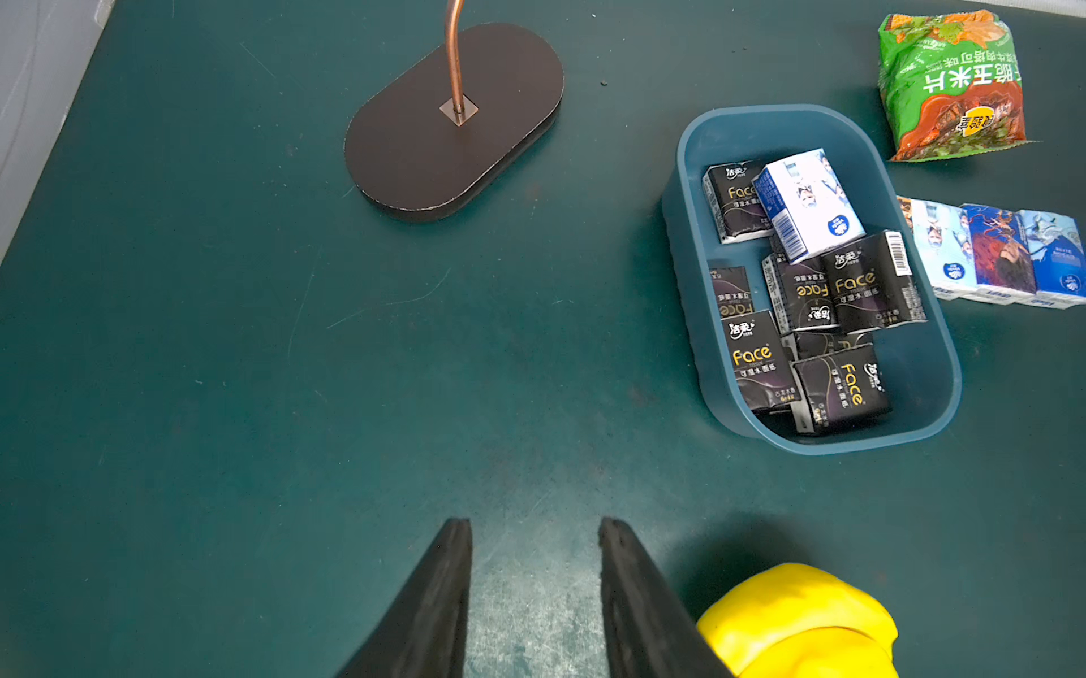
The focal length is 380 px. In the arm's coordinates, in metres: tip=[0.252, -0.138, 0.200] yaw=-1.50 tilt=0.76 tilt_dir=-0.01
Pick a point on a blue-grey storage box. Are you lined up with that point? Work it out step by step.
Blue-grey storage box: pixel (755, 133)
Where the gripper would land if lowered straight down: (519, 483)
Error right in the image ≈ 0.187 m
Error up in the image ≈ 0.250 m
Image right, in the arm's axes = (cos(yaw), sin(yaw)) = (cos(-1.50), sin(-1.50)) = (0.071, -0.997)
Image up, in the arm's axes = (-sin(yaw), cos(yaw)) = (0.997, 0.071)
Move = error right * image right + error up * image up = 0.187 * (0.071, -0.997) + 0.250 * (0.997, 0.071) = (0.263, -0.169) m
Target = tip + move = (0.252, -0.138) + (0.263, -0.169) = (0.515, -0.307) m
Length of the move = sqrt(0.263^2 + (-0.169)^2) = 0.313 m
Lined up (within 0.02 m)? 0.313 >= 0.02, so no
